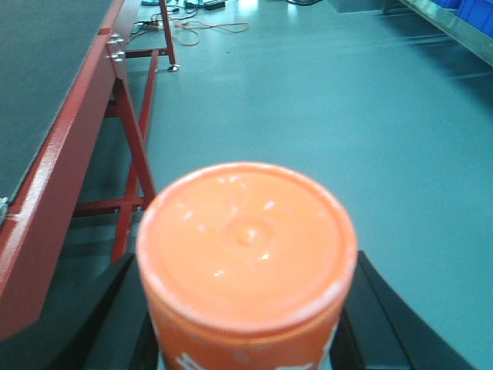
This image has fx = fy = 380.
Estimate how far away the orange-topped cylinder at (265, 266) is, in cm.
8.6
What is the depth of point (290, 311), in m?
0.077
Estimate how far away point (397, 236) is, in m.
1.407
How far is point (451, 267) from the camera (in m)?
1.309
